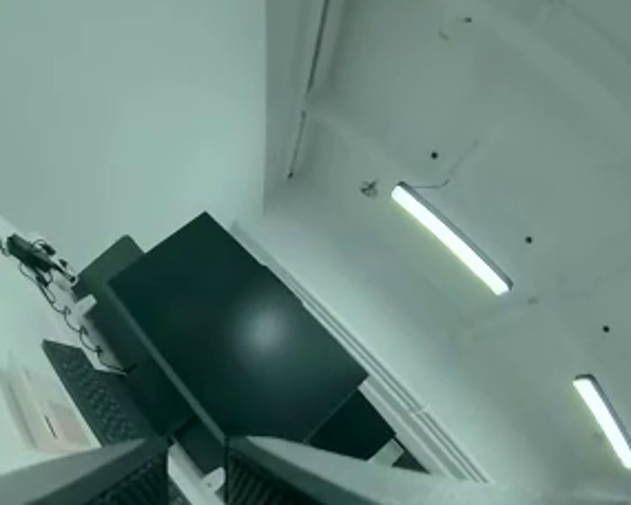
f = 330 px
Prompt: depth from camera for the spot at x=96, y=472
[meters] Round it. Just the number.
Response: 0.06

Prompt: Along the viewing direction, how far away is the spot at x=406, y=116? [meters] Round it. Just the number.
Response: 2.72

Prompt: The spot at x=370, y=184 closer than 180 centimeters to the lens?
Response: no

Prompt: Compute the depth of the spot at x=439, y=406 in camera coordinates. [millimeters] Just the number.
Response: 2916

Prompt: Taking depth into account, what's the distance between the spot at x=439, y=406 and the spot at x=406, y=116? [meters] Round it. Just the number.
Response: 2.42

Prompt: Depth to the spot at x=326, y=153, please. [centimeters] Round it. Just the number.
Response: 346

